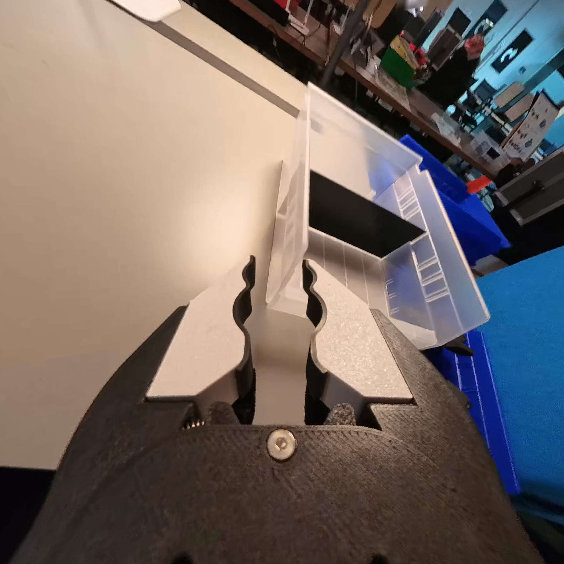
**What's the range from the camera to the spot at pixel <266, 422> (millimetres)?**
approx. 197 mm

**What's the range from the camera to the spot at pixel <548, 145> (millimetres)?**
approx. 4312 mm

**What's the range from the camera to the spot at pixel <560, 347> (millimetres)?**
approx. 356 mm

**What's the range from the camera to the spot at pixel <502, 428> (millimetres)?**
approx. 357 mm

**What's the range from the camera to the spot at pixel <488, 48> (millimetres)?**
approx. 4592 mm

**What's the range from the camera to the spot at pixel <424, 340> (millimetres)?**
approx. 263 mm

